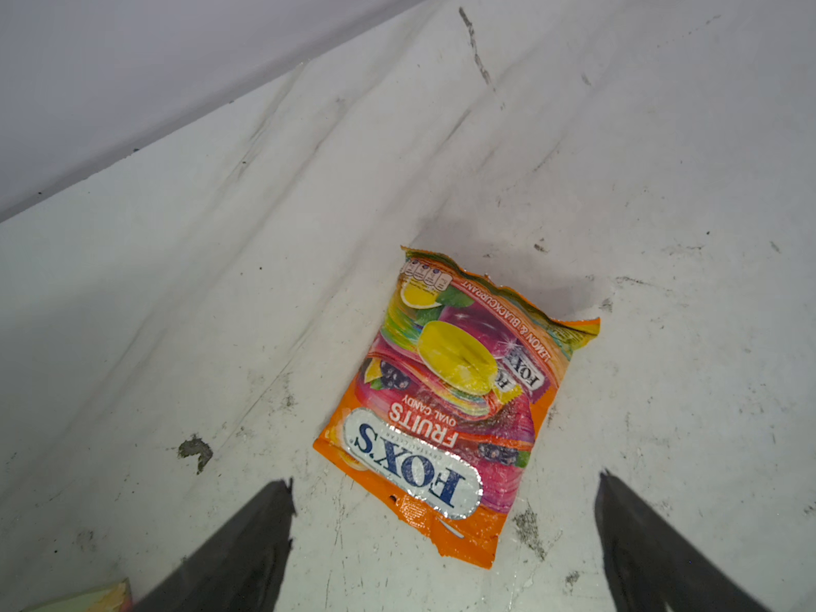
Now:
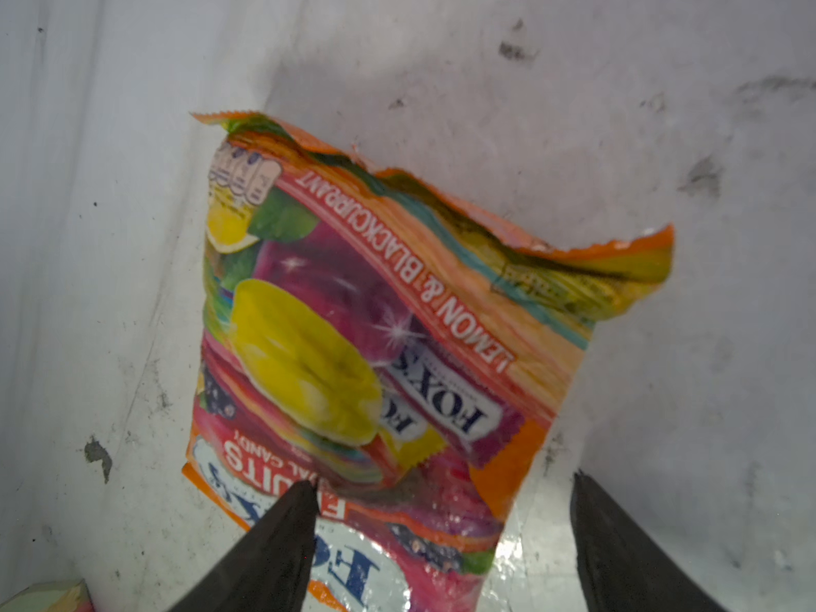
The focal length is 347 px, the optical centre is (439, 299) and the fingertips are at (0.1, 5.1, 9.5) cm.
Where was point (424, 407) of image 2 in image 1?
[515, 375]
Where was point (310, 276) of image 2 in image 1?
[470, 321]
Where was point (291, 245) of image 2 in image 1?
[460, 308]
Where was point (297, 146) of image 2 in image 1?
[459, 270]
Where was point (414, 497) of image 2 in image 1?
[499, 424]
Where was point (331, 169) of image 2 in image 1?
[474, 282]
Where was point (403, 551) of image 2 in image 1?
[483, 460]
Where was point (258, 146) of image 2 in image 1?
[436, 266]
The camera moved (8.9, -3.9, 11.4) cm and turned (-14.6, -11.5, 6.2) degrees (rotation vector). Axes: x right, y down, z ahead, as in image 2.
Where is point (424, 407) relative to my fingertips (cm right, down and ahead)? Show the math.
In image 1: (515, 375)
Lens distortion: small
Without the rotation = (515, 375) rotated by (14.6, 11.5, -6.2) degrees = (594, 274)
Disparity in x = 594 − 424 = 170 px
Pixels from centre = 594 − 439 = 155 px
Depth = (focal length × move right − pixels from centre × move ahead) ÷ disparity = (347 × 8.9 − 155 × 11.4) ÷ 170 = (3088.3 − 1767) ÷ 170 = 1321.3 ÷ 170 = 7.8 cm
Right of the camera ≈ -0.3 cm
Down from the camera ≈ 2.2 cm
Offset = (right, down, depth) − fingertips = (-0.3, 2.2, 7.8) − (0.1, 5.1, 9.5) = (-0.4, -2.9, -1.7) cm
Between the fingers? no
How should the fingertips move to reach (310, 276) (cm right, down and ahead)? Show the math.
In image 1: (470, 321)
Lens distortion: small
Without the rotation = (470, 321) rotated by (14.6, 11.5, -6.2) degrees = (541, 223)
Disparity in x = 541 − 310 = 231 px
Pixels from centre = 541 − 439 = 102 px
Depth = (focal length × move right − pixels from centre × move ahead) ÷ disparity = (347 × 8.9 − 102 × 11.4) ÷ 231 = (3088.3 − 1162.8) ÷ 231 = 1925.5 ÷ 231 = 8.3 cm
Right of the camera = (x − centre x) × depth ÷ focal length = (310 − 439) × 8.3 ÷ 347 = -3.1 cm
Down from the camera = (y − centre y) × depth ÷ focal length = (276 − 299) × 8.3 ÷ 347 = -0.6 cm
Offset = (right, down, depth) − fingertips = (-3.1, -0.6, 8.3) − (0.1, 5.1, 9.5) = (-3.2, -5.7, -1.2) cm
Between the fingers? no
